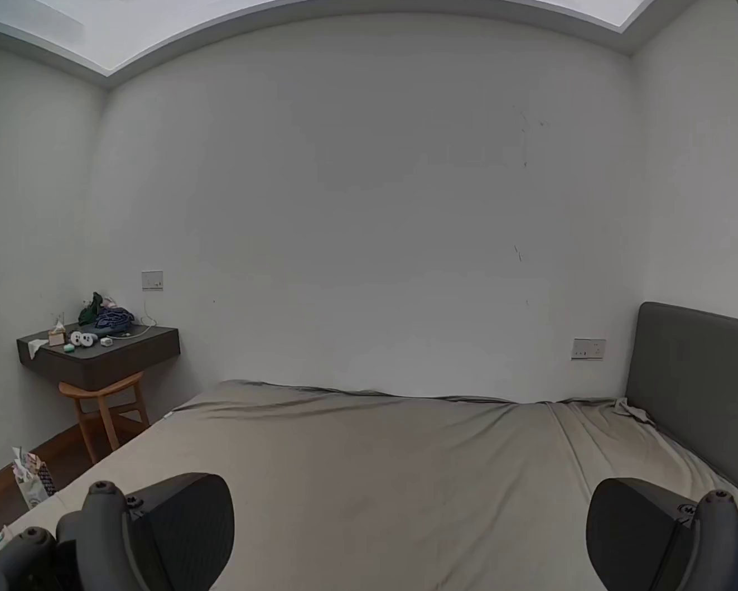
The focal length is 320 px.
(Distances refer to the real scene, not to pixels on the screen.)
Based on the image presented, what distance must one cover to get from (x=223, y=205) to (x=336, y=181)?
550mm

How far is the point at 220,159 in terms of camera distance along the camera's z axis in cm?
136.0

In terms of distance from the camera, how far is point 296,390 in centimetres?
135.9

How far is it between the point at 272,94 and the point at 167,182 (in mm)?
695

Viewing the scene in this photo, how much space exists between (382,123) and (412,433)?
122.9cm

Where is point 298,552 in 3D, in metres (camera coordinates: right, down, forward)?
(-0.163, 0.506, 0.489)

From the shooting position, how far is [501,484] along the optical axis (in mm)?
688

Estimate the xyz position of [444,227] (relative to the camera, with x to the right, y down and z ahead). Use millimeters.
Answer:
(298, -277, 1233)

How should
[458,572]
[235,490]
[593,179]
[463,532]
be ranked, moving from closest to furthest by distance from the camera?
[458,572], [463,532], [235,490], [593,179]

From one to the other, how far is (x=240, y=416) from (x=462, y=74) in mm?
1679

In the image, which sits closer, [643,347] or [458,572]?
[458,572]

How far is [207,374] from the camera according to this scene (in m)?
1.46

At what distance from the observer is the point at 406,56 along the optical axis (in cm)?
119.0

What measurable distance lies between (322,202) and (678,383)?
1615mm

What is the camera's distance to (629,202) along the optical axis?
108.2 cm

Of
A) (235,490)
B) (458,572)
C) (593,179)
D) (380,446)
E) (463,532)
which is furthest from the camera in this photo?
(593,179)

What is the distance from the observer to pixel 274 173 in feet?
4.34

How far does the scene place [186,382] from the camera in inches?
58.80

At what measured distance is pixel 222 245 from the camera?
1388 mm

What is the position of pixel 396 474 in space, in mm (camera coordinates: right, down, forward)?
(64, 488, 776)

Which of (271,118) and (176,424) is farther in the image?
(271,118)

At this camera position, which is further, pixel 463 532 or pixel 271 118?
pixel 271 118

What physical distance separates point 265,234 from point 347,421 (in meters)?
0.85
